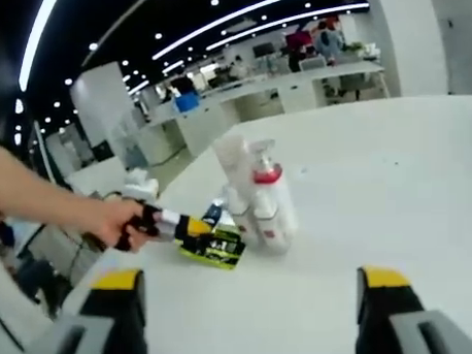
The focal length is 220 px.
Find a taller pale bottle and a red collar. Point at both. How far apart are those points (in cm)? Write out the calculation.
Taller pale bottle: pixel (234, 163), depth ~ 31.3 cm
Red collar: pixel (268, 175), depth ~ 29.1 cm
Offset in the image plane ~ 5.1 cm
Depth offset = 31.3 - 29.1 = 2.2 cm
Straight-line distance = sqrt(offset in the image plane**2 + depth offset**2) = sqrt(5.1**2 + 2.2**2) = 5.6 cm
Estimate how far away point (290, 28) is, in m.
4.616
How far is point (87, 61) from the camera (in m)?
2.822
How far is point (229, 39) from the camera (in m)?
4.859
